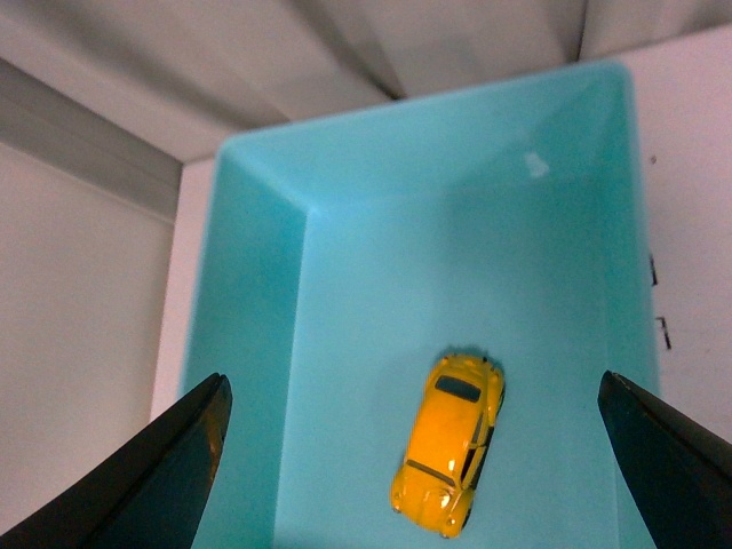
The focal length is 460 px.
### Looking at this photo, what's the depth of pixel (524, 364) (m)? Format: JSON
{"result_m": 0.288}

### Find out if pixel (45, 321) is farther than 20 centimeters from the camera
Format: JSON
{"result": true}

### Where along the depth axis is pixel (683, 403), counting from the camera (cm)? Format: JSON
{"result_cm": 25.4}

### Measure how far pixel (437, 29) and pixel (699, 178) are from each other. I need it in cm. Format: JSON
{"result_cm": 18.5}

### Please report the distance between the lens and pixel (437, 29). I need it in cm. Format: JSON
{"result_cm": 27.5}

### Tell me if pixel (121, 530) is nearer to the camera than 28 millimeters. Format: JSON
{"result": false}

